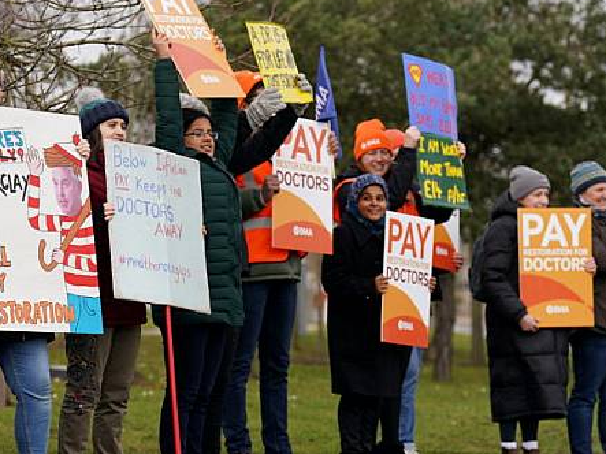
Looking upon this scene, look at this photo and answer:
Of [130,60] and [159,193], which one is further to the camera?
[130,60]

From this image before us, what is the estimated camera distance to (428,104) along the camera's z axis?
10303mm

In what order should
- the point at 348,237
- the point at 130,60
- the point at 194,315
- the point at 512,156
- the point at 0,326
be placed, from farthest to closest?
the point at 512,156
the point at 130,60
the point at 348,237
the point at 194,315
the point at 0,326

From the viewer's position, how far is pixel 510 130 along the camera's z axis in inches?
900

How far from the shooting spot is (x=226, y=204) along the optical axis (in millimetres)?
7873

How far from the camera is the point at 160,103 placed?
763cm

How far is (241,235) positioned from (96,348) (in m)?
1.24

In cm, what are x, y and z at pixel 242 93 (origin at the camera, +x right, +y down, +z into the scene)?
(-33, -73, 787)

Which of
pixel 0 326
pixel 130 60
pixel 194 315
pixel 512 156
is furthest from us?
pixel 512 156

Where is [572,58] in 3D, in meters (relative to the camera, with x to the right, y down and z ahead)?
(4.22, -2.65, 22.83)

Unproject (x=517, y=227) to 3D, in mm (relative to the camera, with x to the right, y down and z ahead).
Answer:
(1458, 3, 9916)

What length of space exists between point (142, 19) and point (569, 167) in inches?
428

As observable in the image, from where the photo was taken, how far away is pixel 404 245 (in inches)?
366

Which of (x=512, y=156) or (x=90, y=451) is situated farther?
(x=512, y=156)

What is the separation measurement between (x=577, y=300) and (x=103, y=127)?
12.6 ft

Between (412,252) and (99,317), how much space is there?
9.85 ft

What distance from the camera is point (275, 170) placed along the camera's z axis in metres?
8.91

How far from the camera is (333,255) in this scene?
9186mm

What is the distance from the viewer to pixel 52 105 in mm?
9234

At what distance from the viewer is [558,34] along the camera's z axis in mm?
22815

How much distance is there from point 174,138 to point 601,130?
1581cm

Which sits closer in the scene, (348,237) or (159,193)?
(159,193)

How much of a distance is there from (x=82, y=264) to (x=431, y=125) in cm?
403
